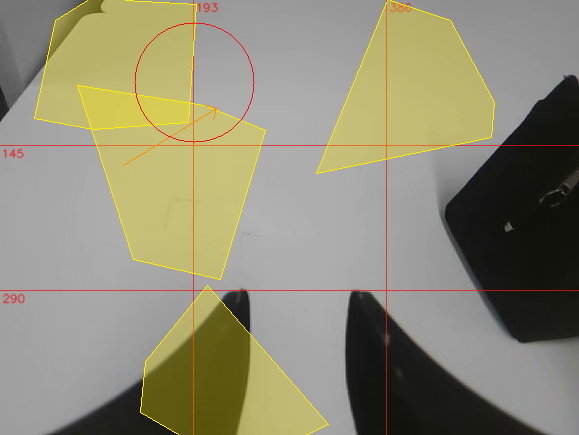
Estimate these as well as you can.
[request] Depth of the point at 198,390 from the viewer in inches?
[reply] 2.8
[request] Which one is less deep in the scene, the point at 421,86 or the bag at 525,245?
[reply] bag at 525,245
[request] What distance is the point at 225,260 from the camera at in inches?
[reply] 13.3
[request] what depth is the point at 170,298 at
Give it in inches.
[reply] 12.3
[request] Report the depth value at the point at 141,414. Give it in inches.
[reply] 2.5
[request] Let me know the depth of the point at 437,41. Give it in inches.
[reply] 23.8
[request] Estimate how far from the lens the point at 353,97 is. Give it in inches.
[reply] 19.5
